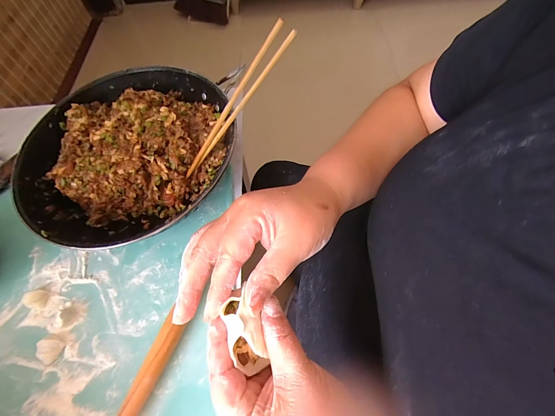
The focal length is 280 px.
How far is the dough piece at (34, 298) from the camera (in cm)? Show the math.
Opposite edges: (22, 299), (48, 299)
True size: about 3.6 cm
Size in pixels = 48 - 22 = 26 px
Depth = focal length * true size / size in pixels = 280 * 3.6 / 26 = 38.8 cm
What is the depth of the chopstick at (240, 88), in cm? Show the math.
Opposite edges: (281, 19), (186, 176)
True size: about 25.1 cm
Size in pixels = sqrt((281 - 186)^2 + (176 - 19)^2) = 184 px
Depth = focal length * true size / size in pixels = 280 * 25.1 / 184 = 38.2 cm
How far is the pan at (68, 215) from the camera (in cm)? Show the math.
Opposite edges: (17, 157), (230, 157)
True size: about 33.0 cm
Size in pixels = 230 - 17 = 213 px
Depth = focal length * true size / size in pixels = 280 * 33.0 / 213 = 43.4 cm
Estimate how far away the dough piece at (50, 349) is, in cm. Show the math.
Opposite edges: (59, 335), (41, 361)
True size: about 4.0 cm
Size in pixels = sqrt((59 - 41)^2 + (361 - 335)^2) = 32 px
Depth = focal length * true size / size in pixels = 280 * 4.0 / 32 = 35.0 cm
